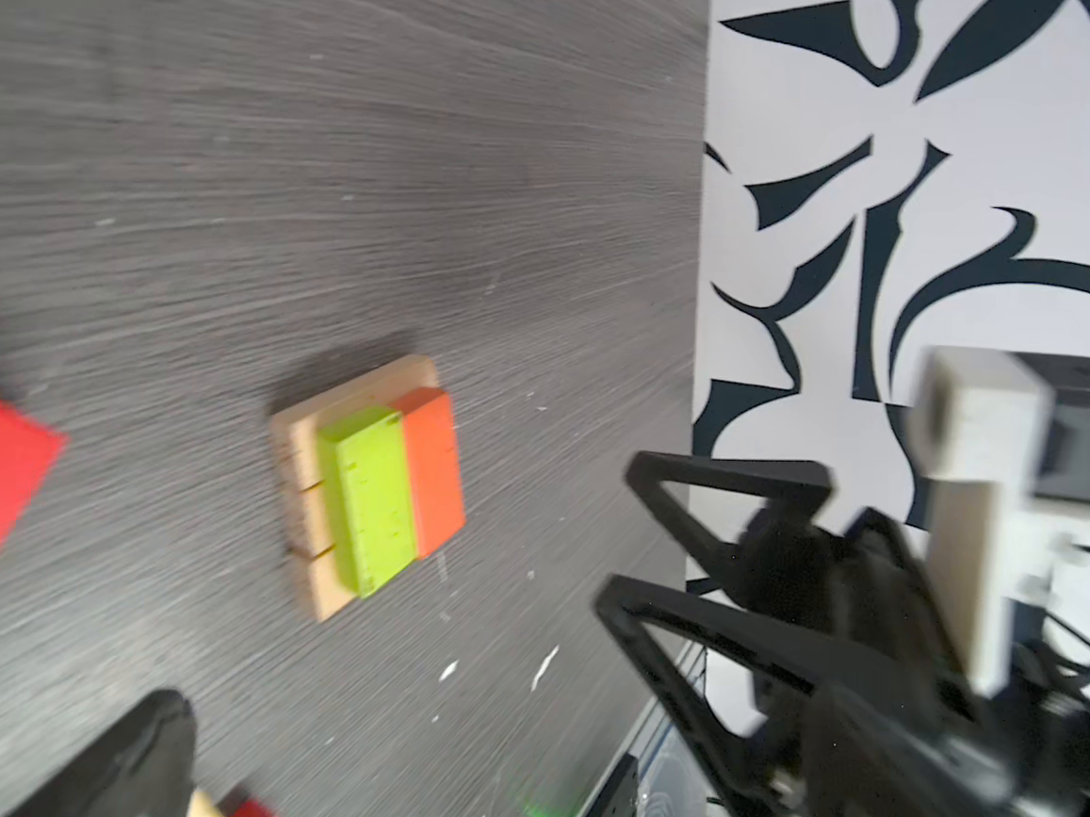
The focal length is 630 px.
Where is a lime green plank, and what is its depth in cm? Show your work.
Location: (358, 445)
Opposite edges: (356, 413), (380, 586)
Size in the image = sqrt((380 - 356)^2 + (586 - 413)^2) = 175 px
Actual size ≈ 6.3 cm
Distance = focal length * actual size / size in the image = 630 * 6.3 / 175 = 22.7 cm
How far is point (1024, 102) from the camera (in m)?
0.49
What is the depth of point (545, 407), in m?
0.39
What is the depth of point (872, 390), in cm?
58.8
